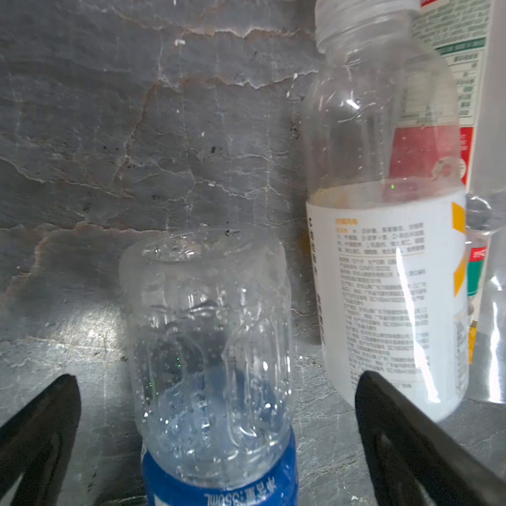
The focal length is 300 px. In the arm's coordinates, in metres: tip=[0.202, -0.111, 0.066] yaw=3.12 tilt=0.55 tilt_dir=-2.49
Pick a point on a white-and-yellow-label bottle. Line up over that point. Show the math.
White-and-yellow-label bottle: at (392, 293)
Spot straight below the gripper: (163, 318)
Offset right in the image ≈ 0.079 m
Offset up in the image ≈ 0.019 m
Image right, in the arm's axes = (cos(yaw), sin(yaw)) = (cos(3.12), sin(3.12)) = (-1.000, 0.022)
Image up, in the arm's axes = (-sin(yaw), cos(yaw)) = (-0.022, -1.000)
Move = offset right × image right + offset up × image up = 0.079 × (-1.000, 0.022) + 0.019 × (-0.022, -1.000) = (-0.079, -0.017) m
Goal = tip + move = (0.202, -0.111) + (-0.079, -0.017) = (0.123, -0.128) m
Distance to move = √((-0.079)² + (-0.017)²) = 0.081 m
Lined up already (within 0.02 m)? 0.081 ≥ 0.02, so no
